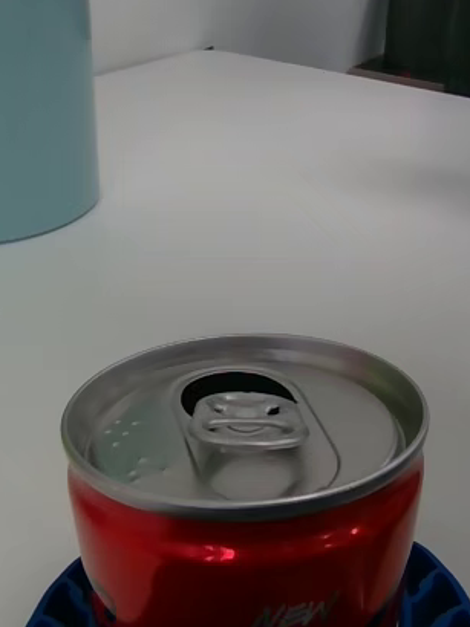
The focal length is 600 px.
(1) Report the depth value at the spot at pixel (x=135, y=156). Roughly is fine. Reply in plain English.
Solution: Close to 48 cm.
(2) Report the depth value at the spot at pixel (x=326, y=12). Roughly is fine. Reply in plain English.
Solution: Close to 120 cm.
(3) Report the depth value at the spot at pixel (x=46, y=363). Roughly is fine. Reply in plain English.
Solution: Close to 26 cm.
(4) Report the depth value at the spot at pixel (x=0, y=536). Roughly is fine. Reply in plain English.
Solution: Close to 19 cm.
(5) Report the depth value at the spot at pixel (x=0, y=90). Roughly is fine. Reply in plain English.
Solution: Close to 31 cm.
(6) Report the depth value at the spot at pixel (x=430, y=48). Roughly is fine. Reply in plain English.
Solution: Close to 144 cm.
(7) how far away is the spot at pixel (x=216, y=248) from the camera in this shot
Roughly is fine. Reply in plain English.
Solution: Somewhere near 36 cm.
